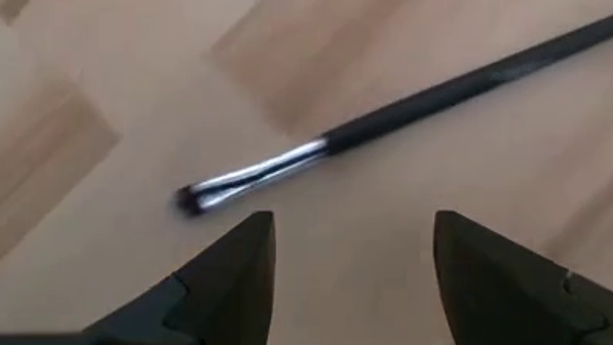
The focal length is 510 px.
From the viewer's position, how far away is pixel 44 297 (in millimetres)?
125

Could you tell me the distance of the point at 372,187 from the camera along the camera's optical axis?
0.407 feet

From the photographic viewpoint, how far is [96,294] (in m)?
0.12

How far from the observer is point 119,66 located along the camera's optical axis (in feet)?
0.41

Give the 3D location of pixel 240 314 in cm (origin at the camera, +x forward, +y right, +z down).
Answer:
(7.6, -1.0, 2.1)

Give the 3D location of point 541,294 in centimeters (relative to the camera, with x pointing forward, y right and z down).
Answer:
(6.8, 3.1, 1.6)

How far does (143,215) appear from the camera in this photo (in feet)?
0.41

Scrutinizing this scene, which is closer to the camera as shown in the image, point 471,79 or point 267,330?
point 267,330

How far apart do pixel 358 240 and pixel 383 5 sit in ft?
0.19

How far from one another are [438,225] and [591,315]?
0.134ft

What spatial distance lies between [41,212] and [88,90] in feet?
0.10

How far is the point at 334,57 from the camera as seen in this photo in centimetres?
12.4

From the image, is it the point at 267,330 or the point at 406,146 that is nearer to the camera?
the point at 267,330

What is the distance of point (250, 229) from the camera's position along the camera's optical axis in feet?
0.31

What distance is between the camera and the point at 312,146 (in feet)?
0.40

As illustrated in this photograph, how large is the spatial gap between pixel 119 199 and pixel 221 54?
0.143 feet

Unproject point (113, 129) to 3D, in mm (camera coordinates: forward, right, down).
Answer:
(124, -47, -11)

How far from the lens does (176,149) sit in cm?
12.4

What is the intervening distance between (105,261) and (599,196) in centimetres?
12.2

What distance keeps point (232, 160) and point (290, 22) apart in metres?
0.04
